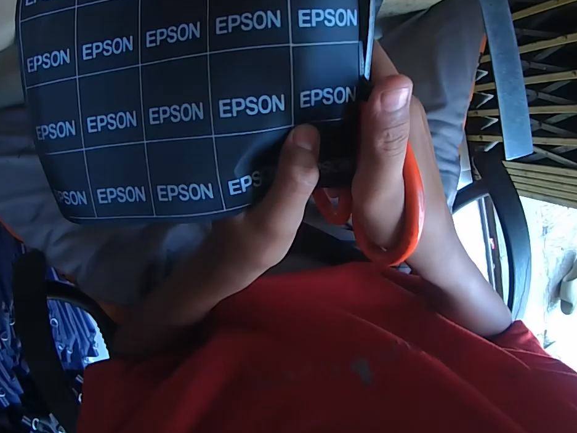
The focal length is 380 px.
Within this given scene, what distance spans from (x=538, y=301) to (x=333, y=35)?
143.0 centimetres

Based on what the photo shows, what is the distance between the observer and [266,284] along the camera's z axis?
0.35 m

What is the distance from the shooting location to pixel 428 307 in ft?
1.02

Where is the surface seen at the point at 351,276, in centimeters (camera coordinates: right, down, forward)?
(5.7, 5.6, 34.2)

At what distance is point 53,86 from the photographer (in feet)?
0.57

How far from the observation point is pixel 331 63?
0.575 ft

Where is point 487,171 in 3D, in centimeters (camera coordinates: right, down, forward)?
(24.6, -5.4, 42.2)

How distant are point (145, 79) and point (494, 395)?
0.911 ft

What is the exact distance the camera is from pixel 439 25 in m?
0.37

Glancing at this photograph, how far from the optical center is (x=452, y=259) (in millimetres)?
227

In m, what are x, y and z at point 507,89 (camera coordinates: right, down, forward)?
(0.137, -0.079, 0.199)

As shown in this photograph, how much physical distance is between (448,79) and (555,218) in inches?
43.58

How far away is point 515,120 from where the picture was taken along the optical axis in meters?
0.20

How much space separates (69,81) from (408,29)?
14.54 inches

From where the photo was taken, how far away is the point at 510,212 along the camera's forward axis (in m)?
0.41

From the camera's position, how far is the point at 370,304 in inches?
12.68
